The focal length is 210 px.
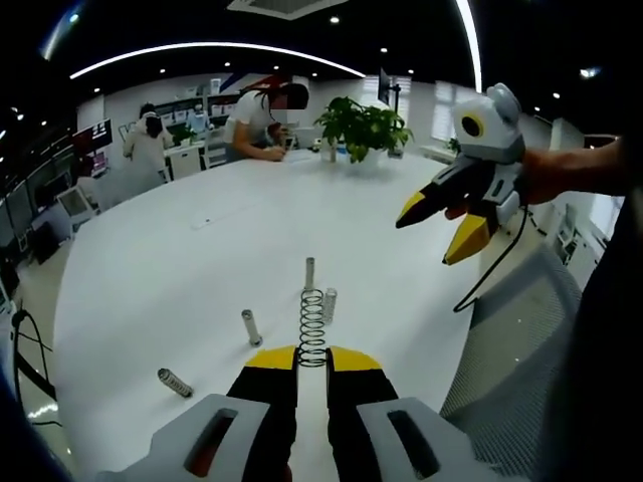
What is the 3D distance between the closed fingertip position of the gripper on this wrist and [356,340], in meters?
0.146

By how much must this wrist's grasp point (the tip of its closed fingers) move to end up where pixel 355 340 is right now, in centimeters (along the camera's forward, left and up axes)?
(12.8, -4.4, -5.3)

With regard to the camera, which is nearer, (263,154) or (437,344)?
(437,344)

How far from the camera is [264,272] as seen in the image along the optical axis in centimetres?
34.1

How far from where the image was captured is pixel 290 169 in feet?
2.956

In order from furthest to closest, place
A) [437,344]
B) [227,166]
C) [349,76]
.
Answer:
[349,76], [227,166], [437,344]

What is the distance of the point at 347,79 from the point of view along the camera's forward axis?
4.852 m

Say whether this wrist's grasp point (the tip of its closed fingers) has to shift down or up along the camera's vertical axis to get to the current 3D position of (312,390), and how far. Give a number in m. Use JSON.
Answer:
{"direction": "down", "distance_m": 0.089}

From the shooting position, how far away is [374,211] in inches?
21.61

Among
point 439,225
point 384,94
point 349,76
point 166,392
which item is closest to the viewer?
point 166,392

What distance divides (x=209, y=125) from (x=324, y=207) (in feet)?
14.219

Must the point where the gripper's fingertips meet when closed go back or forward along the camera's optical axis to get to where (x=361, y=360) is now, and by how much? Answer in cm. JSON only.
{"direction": "back", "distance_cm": 3.0}

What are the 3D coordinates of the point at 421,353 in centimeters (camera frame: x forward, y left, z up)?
(22.2, -13.2, -13.0)

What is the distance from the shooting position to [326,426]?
0.156 metres

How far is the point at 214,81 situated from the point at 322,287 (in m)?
6.063

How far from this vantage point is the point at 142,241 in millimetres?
406

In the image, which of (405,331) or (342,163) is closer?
(405,331)

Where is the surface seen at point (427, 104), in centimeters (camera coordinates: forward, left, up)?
(394.3, -283.0, 372.8)

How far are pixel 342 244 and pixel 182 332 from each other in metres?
0.321

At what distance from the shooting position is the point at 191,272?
33.1 centimetres

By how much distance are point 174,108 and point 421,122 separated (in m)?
6.199

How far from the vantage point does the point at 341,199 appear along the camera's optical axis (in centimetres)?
61.2

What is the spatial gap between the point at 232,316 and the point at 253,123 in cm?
116.1

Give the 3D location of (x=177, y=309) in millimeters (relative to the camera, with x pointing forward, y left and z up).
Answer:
(261, 210, -89)

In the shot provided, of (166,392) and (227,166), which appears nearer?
(166,392)

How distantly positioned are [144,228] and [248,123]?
88.6cm

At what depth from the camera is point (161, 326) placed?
0.232 metres
